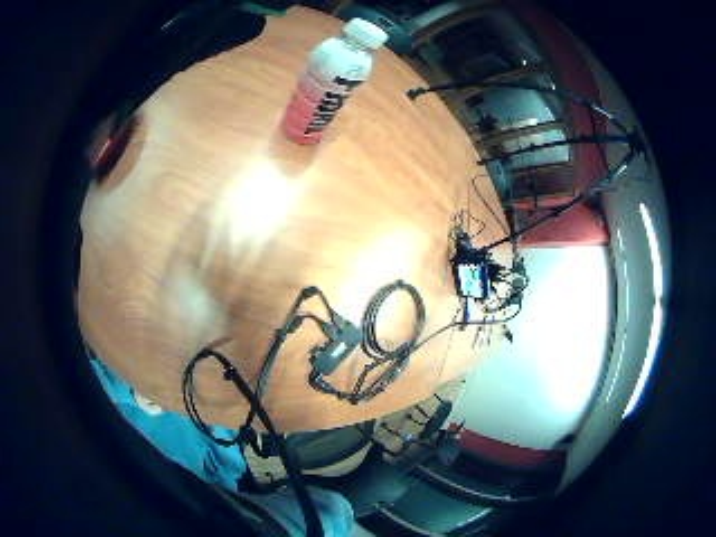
From the camera, how far is point (345,180)? (Unit: centimetres) Digits only.
Answer:
27.3
Depth of point (209,262) from the viewer? (Unit: centimetres) Digits only.
Answer:
15.8
Guess how far point (249,137) is from the lens. (Unit: centimetres) Digits only.
Answer:
18.5
Point (222,159) — depth? (Unit: centimetres) Digits only.
Answer:
16.4
depth of point (307,240)
(Unit: centimetres) Digits only.
Answer:
23.0
Please report the distance between the lens and point (312,229). (Unit: centimetres) Digits only.
Answer:
23.8
Work out how far point (321,166) is from the camera's viewpoint. (Unit: centimetres) Digits only.
Answer:
25.0
